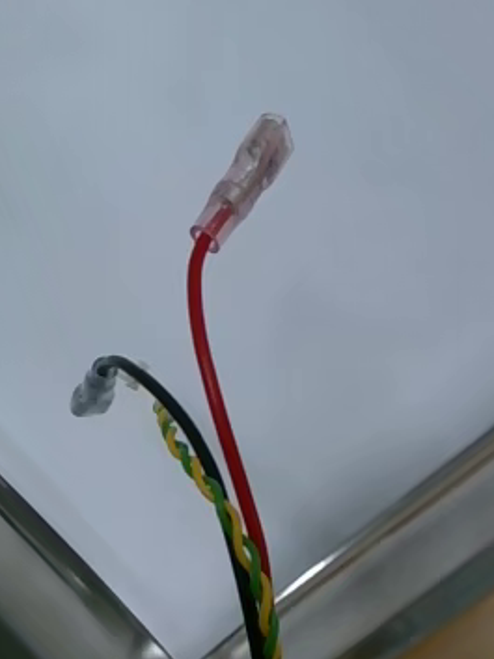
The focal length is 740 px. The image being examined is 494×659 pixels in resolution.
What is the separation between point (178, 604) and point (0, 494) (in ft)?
0.201

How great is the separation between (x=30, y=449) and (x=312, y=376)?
0.084 m

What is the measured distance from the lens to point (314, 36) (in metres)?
0.186

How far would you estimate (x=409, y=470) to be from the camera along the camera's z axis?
0.203 metres

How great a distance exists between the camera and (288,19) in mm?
186

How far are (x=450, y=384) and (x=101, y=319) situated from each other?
97 millimetres

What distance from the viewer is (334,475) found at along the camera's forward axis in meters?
0.206

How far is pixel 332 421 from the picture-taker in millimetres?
203

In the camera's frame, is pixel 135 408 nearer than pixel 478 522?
No

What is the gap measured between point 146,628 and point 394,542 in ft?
0.260

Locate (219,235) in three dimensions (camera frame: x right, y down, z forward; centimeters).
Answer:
(-0.7, -2.5, 19.6)

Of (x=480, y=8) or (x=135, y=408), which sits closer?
(x=480, y=8)

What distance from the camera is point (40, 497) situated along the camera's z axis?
0.216 meters

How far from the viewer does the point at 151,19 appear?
0.620ft

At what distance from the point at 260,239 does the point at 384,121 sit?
4.4cm

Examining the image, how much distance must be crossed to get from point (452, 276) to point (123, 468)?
4.18 inches

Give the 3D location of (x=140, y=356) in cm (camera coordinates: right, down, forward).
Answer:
(-2.9, 0.8, 20.5)

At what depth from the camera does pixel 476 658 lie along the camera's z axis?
0.709 ft

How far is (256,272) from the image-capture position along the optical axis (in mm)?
198

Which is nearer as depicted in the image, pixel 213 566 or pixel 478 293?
pixel 478 293

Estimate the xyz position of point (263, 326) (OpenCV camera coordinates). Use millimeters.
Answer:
(5, -1, 200)
